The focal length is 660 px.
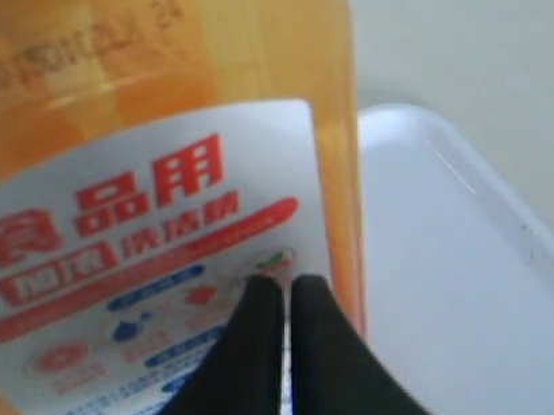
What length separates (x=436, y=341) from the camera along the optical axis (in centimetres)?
26.1

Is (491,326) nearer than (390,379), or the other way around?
(390,379)

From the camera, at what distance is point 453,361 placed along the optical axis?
10.05 inches

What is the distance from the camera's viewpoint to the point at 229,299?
120 millimetres

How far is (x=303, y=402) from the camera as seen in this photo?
0.291 ft

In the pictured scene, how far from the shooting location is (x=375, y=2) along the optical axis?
405mm

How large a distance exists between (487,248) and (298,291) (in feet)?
0.641

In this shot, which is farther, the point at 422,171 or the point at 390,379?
the point at 422,171

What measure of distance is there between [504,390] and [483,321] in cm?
2.7

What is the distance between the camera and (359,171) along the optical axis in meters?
0.316

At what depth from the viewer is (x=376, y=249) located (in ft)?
0.950

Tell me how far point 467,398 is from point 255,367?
0.182m

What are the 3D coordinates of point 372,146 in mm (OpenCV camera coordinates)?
(48, -30, 327)

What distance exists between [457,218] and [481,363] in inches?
2.61

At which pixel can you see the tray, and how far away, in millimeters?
[495,309], 266 millimeters

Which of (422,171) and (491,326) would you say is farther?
(422,171)

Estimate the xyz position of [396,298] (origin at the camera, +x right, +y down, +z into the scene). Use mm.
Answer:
(49, 37, 274)

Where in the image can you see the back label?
(132,240)

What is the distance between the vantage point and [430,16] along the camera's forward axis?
0.389m
